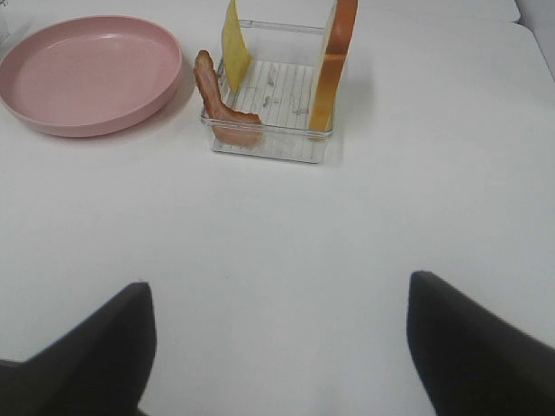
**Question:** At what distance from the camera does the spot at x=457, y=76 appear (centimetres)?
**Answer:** 56.0

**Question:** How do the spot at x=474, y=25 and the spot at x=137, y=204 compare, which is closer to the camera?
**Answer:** spot at x=137, y=204

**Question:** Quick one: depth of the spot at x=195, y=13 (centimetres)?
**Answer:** 63.0

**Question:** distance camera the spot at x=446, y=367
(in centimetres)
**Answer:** 10.0

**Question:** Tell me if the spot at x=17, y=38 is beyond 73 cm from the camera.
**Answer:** No.

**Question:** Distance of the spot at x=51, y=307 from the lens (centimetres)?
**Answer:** 36.3

